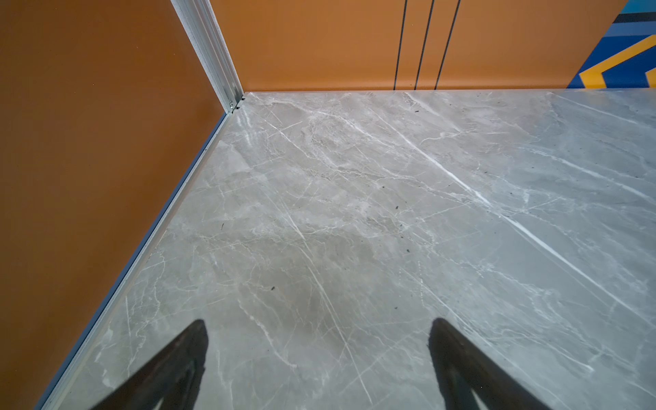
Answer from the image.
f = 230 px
| estimated 3D distance, pixel (263, 259) to pixel (366, 257) | 11.6 cm. |
| farther of pixel (102, 300) and pixel (366, 257) | Pixel (102, 300). |
| depth offset pixel (189, 170) relative to pixel (510, 294) | 19.3 cm. |
| deeper object, pixel (263, 259) vs pixel (271, 182) | Pixel (271, 182). |
